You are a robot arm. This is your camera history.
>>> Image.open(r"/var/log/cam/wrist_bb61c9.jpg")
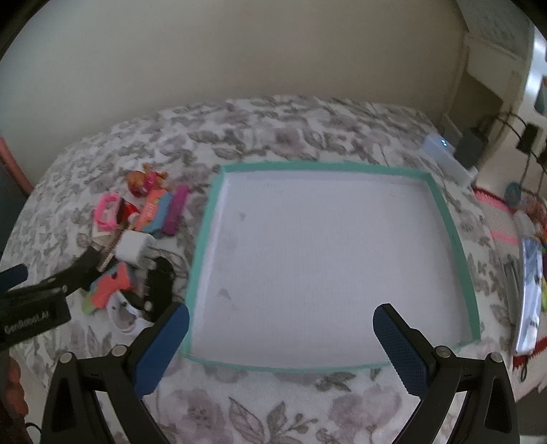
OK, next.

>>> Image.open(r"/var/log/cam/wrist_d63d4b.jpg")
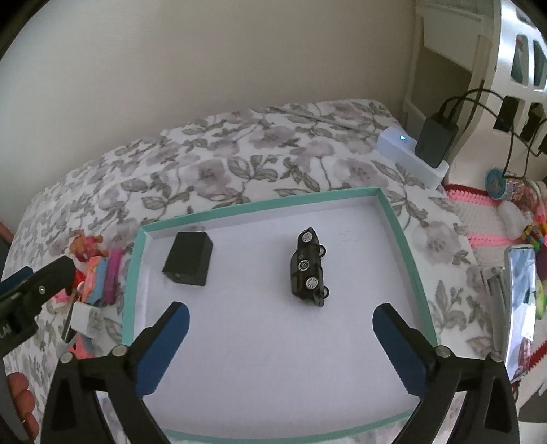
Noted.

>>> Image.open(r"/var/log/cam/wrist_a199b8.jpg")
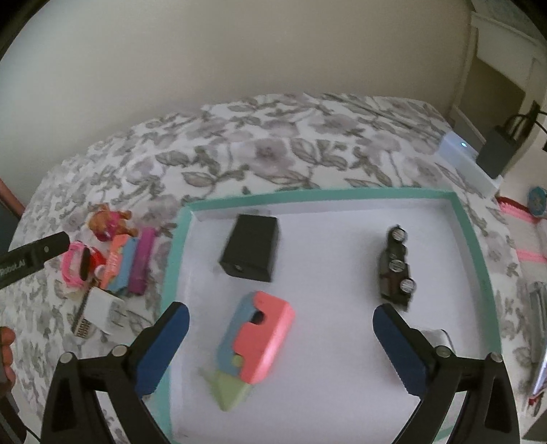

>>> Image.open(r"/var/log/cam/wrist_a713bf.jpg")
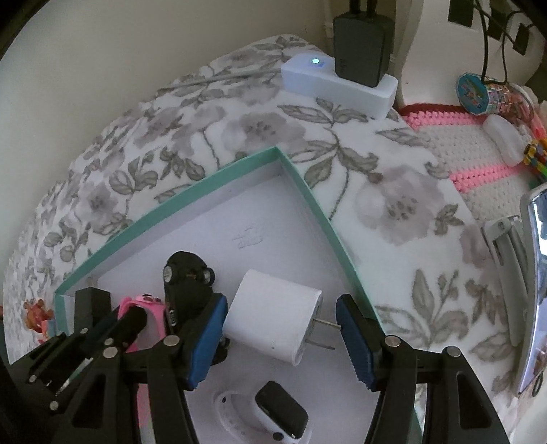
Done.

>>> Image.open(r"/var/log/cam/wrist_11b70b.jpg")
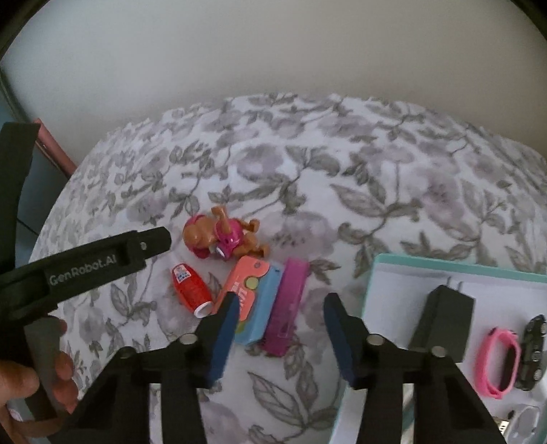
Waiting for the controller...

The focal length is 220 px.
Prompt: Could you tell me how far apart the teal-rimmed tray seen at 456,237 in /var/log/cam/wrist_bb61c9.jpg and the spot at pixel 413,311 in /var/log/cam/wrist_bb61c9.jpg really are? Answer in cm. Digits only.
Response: 10.6

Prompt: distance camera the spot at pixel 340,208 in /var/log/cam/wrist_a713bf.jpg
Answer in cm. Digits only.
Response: 15.0

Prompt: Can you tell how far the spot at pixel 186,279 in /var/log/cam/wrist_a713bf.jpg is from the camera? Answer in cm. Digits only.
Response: 12.5

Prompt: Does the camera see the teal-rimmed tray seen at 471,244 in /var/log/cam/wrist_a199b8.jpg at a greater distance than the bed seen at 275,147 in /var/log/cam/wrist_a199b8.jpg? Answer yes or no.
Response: No

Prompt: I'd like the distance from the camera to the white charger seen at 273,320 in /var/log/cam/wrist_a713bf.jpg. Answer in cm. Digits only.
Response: 10.1

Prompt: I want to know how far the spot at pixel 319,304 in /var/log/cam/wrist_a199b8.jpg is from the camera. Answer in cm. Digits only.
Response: 17.0

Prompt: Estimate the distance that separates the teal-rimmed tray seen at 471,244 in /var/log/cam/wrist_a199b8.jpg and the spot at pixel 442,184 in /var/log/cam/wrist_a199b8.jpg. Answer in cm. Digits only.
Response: 10.1

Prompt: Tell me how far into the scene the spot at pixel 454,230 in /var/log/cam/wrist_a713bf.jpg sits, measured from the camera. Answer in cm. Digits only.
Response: 12.5

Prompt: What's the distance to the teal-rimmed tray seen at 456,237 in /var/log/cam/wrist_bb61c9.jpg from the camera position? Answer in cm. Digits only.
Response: 19.6

